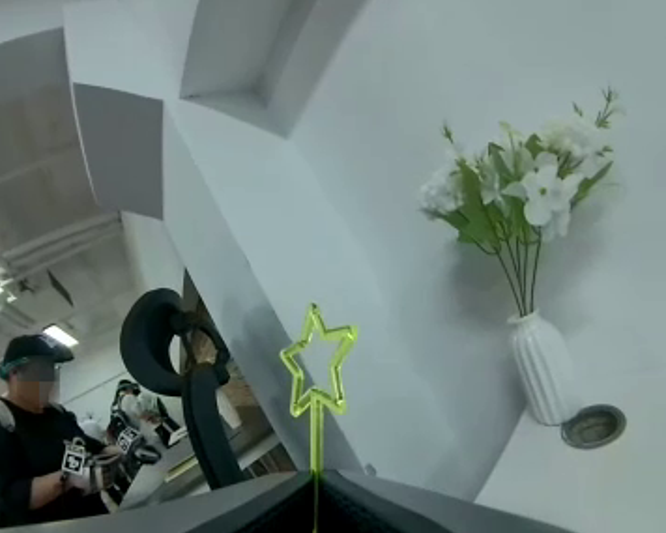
Question: I want to know how far the spot at pixel (115, 229) is from the star stick at (320, 361).
Answer: 2959 millimeters

Question: Please report the distance between the lens and the spot at pixel (85, 273).
Answer: 2874 millimeters

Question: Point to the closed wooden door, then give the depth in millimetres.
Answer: The camera can't see the closed wooden door from here.

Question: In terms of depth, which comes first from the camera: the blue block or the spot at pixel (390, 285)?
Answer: I can't find the blue block in this picture.

